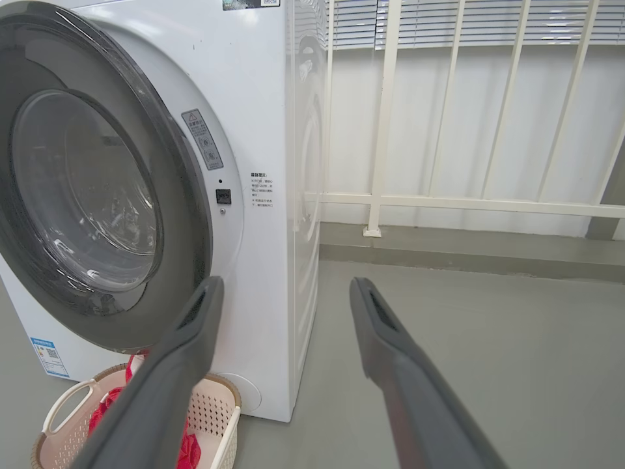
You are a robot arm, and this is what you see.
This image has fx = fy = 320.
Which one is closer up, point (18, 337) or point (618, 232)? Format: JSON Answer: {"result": "point (18, 337)"}
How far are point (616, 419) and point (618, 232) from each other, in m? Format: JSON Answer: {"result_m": 1.1}
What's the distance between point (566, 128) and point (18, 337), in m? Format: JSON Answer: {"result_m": 2.1}
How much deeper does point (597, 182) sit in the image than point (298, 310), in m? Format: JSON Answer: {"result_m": 0.8}
